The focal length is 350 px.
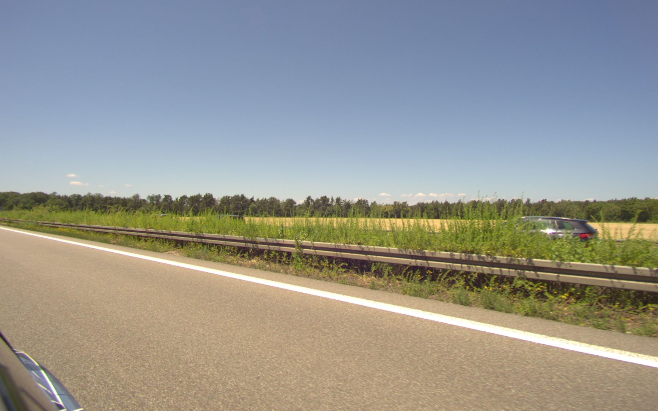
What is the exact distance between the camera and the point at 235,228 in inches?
445

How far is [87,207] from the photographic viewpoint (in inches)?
956

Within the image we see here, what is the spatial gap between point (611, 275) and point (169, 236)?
42.6 ft

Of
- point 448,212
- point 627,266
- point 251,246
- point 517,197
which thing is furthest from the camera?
point 251,246

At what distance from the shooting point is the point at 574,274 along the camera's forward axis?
5.01m

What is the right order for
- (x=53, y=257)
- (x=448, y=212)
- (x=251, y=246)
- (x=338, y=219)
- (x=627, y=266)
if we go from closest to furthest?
(x=627, y=266) → (x=448, y=212) → (x=338, y=219) → (x=251, y=246) → (x=53, y=257)

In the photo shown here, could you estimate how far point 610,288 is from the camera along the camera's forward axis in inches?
190

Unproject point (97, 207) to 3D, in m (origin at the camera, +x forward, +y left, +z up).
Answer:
(20.41, 13.49, -0.09)

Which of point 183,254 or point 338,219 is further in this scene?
point 183,254

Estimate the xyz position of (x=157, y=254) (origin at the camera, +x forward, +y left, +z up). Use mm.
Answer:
(11827, 5784, -1611)

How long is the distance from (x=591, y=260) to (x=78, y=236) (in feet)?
74.0

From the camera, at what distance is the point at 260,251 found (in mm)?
10150

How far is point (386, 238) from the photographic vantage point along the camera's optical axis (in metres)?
7.47

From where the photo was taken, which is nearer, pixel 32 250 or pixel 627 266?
pixel 627 266

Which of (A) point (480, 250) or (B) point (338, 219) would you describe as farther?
(B) point (338, 219)

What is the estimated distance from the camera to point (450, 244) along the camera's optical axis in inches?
251

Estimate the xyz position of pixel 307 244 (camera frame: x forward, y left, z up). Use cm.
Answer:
(830, 51, -91)

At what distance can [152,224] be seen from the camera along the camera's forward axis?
15.0 m

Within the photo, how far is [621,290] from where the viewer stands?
4864 millimetres

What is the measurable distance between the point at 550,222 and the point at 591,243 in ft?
2.39

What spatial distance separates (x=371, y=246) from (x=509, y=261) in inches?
107

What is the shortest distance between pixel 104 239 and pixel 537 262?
17847 millimetres

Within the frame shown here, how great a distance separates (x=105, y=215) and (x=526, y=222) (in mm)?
22091
